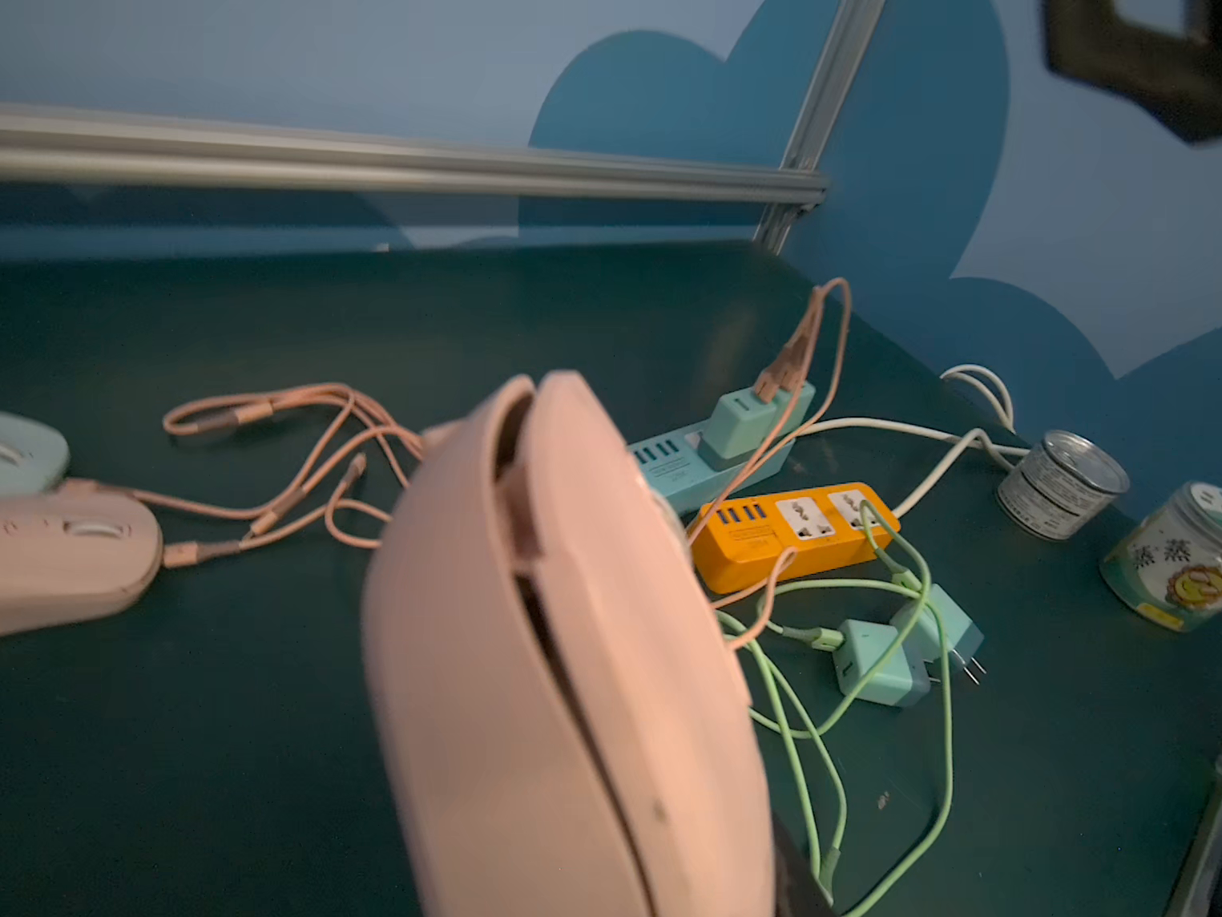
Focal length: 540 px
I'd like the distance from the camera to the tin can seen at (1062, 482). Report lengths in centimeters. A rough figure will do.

44cm

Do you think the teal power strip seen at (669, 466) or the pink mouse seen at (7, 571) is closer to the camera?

The pink mouse

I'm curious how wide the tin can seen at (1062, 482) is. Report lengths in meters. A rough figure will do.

0.09m

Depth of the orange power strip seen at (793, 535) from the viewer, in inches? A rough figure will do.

14in

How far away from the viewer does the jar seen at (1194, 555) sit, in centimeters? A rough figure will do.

40cm

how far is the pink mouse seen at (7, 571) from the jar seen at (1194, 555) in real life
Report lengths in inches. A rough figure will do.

27in

